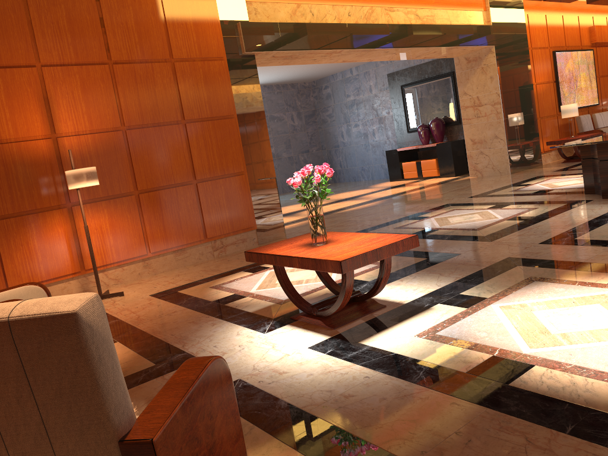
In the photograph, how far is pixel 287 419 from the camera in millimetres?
2488

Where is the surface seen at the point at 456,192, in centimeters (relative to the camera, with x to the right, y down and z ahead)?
(285, -27, 979)

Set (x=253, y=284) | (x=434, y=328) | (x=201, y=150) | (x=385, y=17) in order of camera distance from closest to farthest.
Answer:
(x=434, y=328) → (x=253, y=284) → (x=201, y=150) → (x=385, y=17)

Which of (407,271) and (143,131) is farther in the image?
(143,131)

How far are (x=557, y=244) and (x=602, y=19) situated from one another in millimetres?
12158

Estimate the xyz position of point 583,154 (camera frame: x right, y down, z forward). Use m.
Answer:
(3.81, -0.71, 7.17)

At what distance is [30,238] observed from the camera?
19.1ft

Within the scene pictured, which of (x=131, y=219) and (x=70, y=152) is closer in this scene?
(x=70, y=152)

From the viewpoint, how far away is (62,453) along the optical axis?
1.41 meters

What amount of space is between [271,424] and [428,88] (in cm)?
1257

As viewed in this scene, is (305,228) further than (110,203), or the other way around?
(305,228)

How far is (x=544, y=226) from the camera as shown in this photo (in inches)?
224

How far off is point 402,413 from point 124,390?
1392mm

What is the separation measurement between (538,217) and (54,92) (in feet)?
19.1

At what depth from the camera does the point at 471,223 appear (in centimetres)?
655

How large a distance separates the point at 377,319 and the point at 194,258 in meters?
3.92

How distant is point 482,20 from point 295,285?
848cm

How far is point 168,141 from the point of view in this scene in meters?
6.79

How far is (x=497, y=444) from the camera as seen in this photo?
203 centimetres

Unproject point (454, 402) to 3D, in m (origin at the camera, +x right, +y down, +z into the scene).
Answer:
(0.68, 0.89, 2.38)

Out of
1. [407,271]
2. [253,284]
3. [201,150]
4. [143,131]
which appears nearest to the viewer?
[407,271]

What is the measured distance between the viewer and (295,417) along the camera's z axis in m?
2.49

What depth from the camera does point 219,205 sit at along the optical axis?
720 cm
